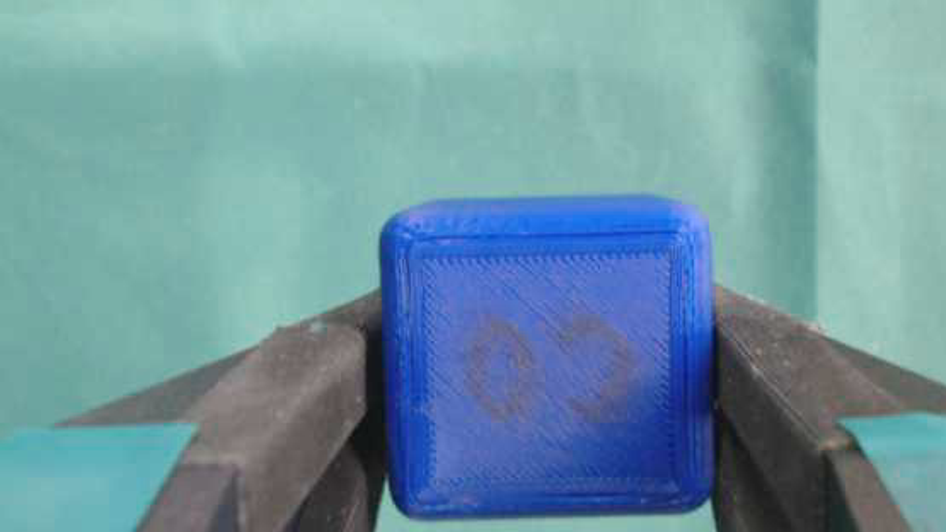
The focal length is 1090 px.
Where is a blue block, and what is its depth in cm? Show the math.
Location: (546, 357)
Edges: (384, 361), (713, 353)
Size in pixels = sqrt((713 - 384)^2 + (361 - 353)^2) = 329 px
Real size: about 4.0 cm
Depth = focal length * real size / size in pixels = 1090 * 4.0 / 329 = 13.3 cm
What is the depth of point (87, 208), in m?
0.302
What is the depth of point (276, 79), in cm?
30.3
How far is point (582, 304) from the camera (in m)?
0.132
